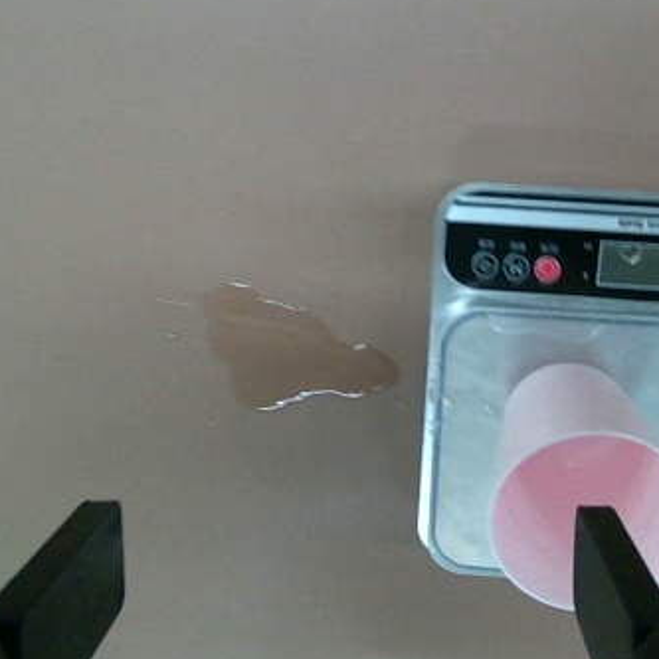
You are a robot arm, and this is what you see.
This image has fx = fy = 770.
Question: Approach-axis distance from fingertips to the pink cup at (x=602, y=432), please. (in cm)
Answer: ~12.5cm.

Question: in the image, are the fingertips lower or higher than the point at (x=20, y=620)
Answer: Higher.

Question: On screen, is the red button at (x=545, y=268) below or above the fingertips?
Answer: Above.

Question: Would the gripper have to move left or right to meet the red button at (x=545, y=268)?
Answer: Right.

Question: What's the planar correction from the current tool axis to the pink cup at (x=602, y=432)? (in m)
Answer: Right by 0.087m, then down by 0.025m.

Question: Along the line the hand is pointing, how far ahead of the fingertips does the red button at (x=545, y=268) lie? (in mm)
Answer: ~195mm.

